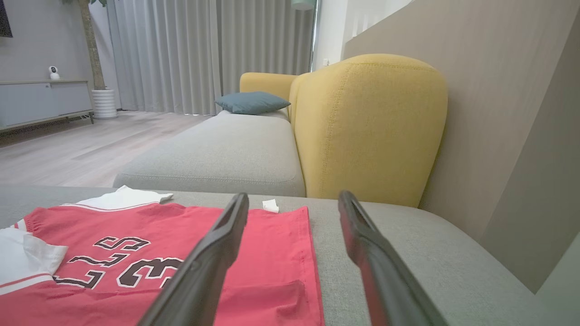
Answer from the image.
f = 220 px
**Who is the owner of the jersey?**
The photo does not reveal its owner.

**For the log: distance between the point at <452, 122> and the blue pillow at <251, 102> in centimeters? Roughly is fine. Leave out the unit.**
138

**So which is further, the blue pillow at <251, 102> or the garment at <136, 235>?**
blue pillow

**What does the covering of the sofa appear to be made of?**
The covering of the sofa appears to be made of woven fabric.

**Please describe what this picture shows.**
The picture shows a gripper above a red and white jersey laid on a grey seat, with a yellow-backed sofa, a blue cushion, curtains and a potted plant in the room beyond.

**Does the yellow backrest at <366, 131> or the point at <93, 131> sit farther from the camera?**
point at <93, 131>

